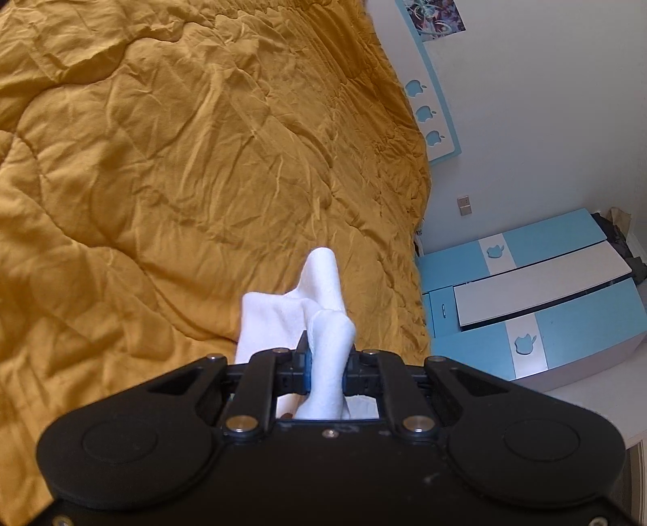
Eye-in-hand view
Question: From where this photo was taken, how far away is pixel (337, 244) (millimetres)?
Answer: 472 mm

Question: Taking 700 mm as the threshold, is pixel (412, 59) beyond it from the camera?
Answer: yes

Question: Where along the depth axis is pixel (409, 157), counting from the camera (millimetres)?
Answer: 1407 mm

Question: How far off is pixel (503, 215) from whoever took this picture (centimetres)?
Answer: 202.3 cm

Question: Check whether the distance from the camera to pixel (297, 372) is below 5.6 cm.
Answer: no

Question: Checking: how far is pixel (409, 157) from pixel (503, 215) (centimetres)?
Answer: 111.9 cm

